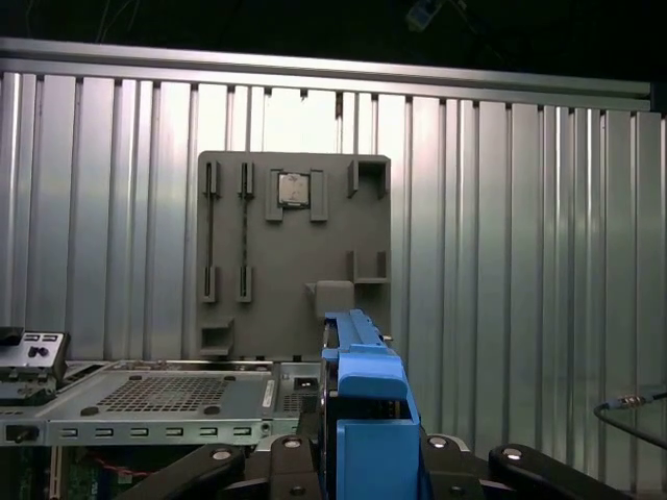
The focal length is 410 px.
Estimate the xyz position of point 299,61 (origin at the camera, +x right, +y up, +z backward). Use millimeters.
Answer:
(-38, 216, -456)

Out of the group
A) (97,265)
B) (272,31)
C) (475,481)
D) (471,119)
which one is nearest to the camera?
(475,481)

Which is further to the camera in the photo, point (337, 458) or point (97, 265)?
point (97, 265)

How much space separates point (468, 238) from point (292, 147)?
8.85 inches

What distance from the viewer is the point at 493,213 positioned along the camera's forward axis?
477mm

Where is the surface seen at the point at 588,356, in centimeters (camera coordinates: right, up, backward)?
(30.1, -12.0, -48.2)

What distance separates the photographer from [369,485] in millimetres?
103

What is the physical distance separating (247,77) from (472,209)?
0.965 ft

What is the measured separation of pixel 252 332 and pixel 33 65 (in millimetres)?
366

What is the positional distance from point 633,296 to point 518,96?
277 millimetres

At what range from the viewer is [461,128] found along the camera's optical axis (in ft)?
1.565

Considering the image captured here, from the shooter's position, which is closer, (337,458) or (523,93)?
(337,458)

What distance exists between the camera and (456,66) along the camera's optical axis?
136.1 centimetres

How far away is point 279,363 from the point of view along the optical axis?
43.9 cm

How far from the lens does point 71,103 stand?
0.435m

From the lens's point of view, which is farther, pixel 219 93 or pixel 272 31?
pixel 272 31

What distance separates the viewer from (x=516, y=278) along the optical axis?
477mm

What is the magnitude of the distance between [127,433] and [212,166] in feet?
0.842

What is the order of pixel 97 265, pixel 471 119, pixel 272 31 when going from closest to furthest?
pixel 97 265 → pixel 471 119 → pixel 272 31

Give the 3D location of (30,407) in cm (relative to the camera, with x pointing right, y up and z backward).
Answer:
(-21.0, -10.6, -28.2)

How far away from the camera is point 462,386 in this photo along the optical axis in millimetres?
467

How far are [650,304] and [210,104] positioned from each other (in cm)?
56.7

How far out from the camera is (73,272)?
0.431 metres
